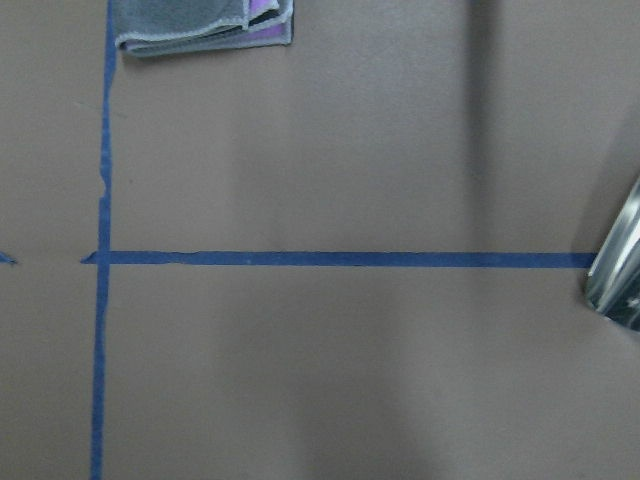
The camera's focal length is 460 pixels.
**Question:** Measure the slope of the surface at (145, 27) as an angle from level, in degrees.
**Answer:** 10

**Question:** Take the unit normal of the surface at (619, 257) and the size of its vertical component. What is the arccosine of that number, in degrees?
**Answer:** 13

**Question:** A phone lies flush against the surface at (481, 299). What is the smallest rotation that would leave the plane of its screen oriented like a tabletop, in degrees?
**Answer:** 0

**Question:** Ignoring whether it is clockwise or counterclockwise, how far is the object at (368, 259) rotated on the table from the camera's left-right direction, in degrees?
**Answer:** 0

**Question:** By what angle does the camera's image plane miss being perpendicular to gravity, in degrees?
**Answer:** 9

